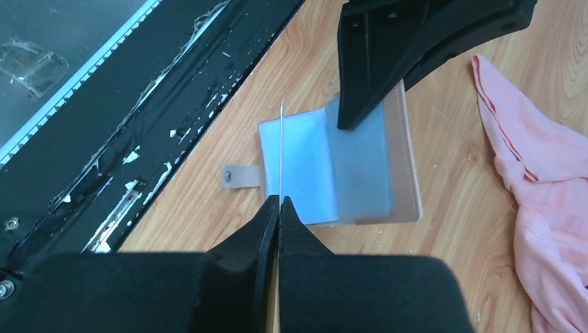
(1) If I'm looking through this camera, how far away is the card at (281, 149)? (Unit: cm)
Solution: 26.1 cm
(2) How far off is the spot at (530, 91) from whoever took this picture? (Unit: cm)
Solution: 40.7 cm
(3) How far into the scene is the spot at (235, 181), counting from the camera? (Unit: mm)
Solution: 295 mm
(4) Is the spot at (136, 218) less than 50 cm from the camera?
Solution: yes
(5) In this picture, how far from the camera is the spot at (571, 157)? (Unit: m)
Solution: 0.370 m
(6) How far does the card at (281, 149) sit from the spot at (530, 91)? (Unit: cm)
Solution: 37.9 cm
